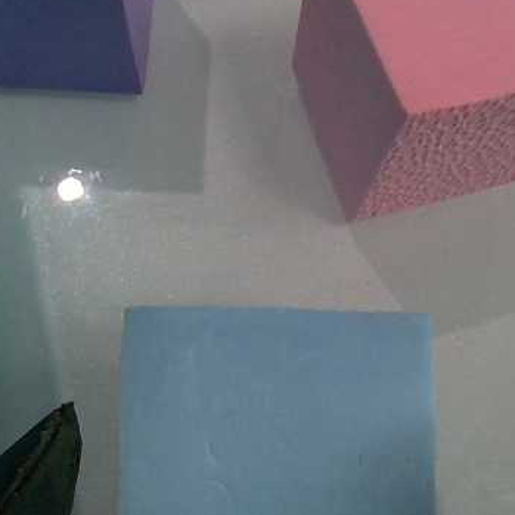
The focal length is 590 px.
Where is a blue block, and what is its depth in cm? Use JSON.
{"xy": [278, 427], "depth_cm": 10.5}
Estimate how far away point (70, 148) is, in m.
0.19
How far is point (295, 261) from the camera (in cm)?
18.6
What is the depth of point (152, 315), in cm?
11.2
